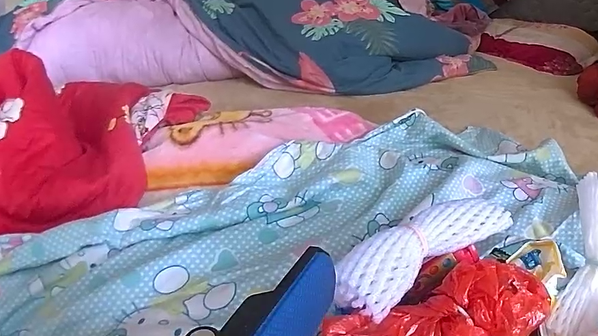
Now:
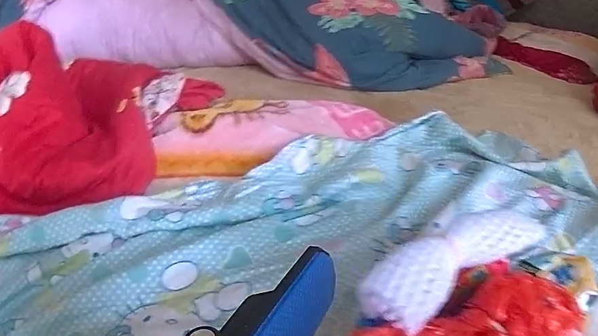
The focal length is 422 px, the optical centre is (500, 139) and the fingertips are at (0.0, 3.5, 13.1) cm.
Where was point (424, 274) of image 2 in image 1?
[389, 263]
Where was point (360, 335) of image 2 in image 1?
[329, 323]
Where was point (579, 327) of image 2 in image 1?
[544, 310]
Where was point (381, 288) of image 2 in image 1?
[347, 277]
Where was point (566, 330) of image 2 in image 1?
[531, 312]
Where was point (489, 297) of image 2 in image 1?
[454, 283]
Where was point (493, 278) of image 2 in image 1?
[459, 265]
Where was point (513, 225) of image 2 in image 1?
[478, 214]
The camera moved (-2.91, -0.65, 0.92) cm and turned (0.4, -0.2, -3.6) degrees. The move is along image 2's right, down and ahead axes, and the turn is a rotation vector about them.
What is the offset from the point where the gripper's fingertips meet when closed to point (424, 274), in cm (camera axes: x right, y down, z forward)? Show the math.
Same point in image 1: (389, 263)
Lens distortion: too large to triangulate
Depth ≈ 24.9 cm
Right of the camera ≈ -4.7 cm
Down from the camera ≈ 8.4 cm
From the fingertips = (right, down, depth) - fingertips = (-4.7, 8.4, 24.9) - (0.0, 3.5, 13.1) = (-4.7, 4.9, 11.8) cm
Between the fingers? no
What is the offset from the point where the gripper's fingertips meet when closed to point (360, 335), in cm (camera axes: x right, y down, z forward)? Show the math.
Same point in image 1: (329, 323)
Lens distortion: too large to triangulate
Depth ≈ 21.7 cm
Right of the camera ≈ -8.2 cm
Down from the camera ≈ 11.5 cm
From the fingertips = (right, down, depth) - fingertips = (-8.2, 11.5, 21.7) - (0.0, 3.5, 13.1) = (-8.2, 8.0, 8.6) cm
Between the fingers? no
